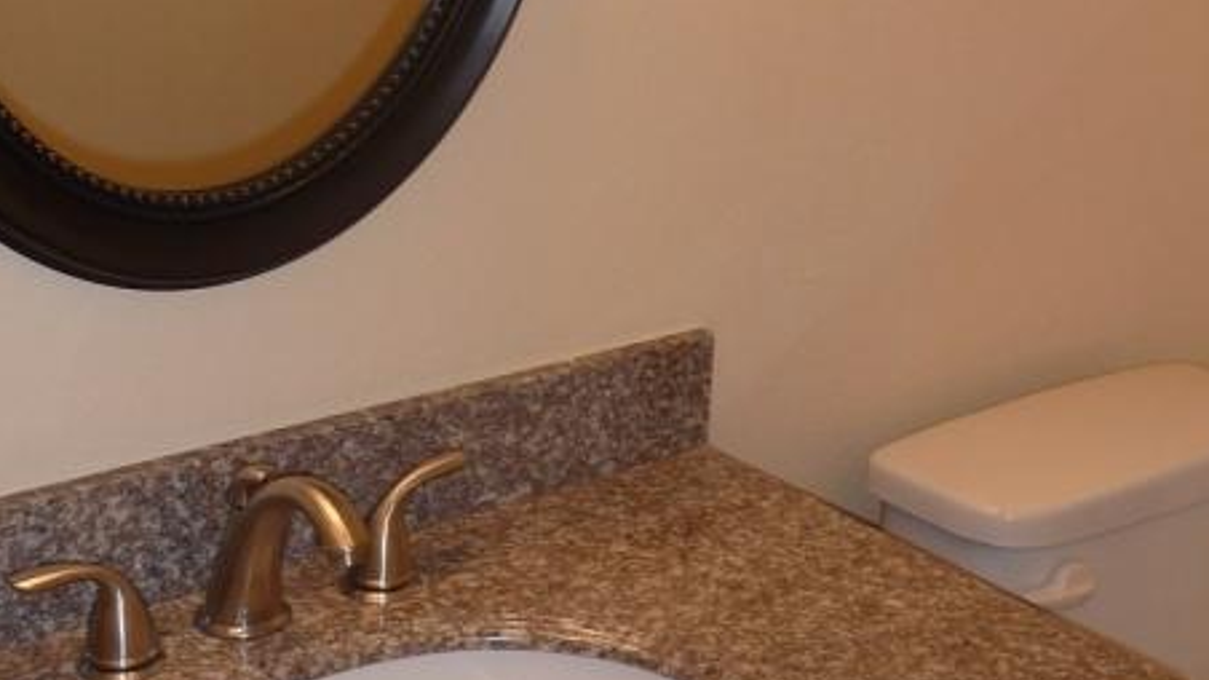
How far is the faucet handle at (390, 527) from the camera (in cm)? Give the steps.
Edge pixels: (437, 455), (365, 603)
Physical size ≈ 12.2 cm
Size in pixels = √((437 − 365)² + (603 − 455)²) = 165 px
Focal length ≈ 2220 px
Distance from the camera = focal length × physical size ÷ size in pixels = 2220 × 12.2 ÷ 165 = 164.1 cm
